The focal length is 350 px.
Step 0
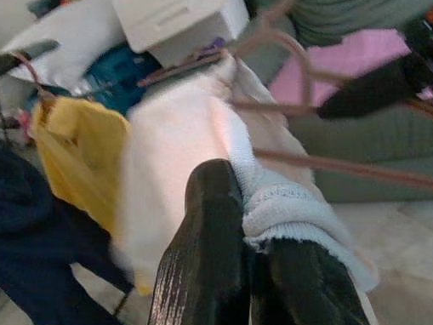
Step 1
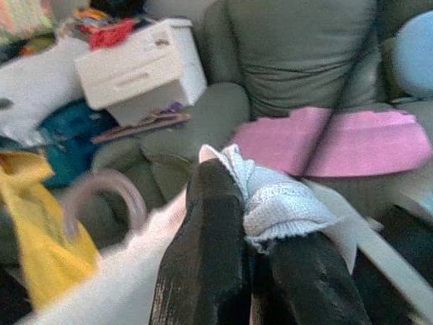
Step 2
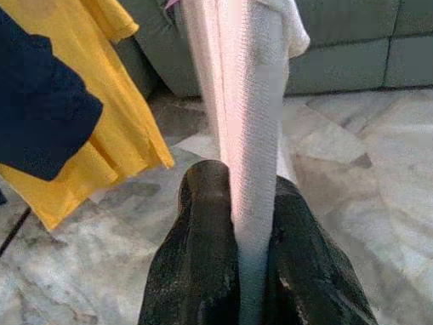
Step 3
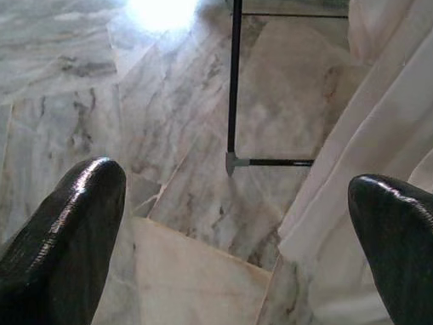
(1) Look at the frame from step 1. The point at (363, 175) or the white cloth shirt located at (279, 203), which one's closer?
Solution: The white cloth shirt located at (279, 203)
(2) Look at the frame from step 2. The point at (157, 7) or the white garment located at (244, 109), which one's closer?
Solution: The white garment located at (244, 109)
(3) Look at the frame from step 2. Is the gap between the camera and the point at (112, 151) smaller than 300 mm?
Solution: No
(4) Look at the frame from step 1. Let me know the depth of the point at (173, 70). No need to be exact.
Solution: Approx. 1060 mm
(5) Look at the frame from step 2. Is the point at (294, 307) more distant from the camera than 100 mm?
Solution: No
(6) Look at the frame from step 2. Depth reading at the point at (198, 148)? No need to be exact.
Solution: Approx. 1080 mm
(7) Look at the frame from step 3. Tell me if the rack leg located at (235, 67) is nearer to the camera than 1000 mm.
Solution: Yes
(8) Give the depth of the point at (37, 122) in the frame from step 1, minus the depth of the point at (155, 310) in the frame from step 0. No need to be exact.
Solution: 992 mm
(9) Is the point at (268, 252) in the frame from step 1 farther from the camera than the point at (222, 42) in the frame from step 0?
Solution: No
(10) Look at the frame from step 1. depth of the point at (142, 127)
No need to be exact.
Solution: Approx. 1029 mm
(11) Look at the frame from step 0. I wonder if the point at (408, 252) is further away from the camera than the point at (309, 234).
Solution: Yes
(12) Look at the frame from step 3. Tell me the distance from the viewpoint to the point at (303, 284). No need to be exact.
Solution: Approx. 695 mm
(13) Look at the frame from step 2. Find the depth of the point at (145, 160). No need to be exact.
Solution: Approx. 929 mm
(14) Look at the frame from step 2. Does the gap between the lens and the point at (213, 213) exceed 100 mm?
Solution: No
